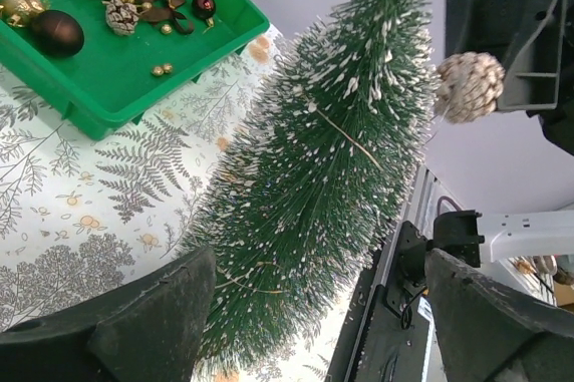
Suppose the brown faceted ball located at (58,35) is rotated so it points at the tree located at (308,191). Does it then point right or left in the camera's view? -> right
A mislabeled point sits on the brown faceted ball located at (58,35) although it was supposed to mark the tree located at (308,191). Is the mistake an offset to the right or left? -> left
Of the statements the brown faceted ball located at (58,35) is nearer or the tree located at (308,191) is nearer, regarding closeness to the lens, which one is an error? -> the brown faceted ball is nearer
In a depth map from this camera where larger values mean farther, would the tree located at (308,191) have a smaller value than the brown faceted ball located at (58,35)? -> yes
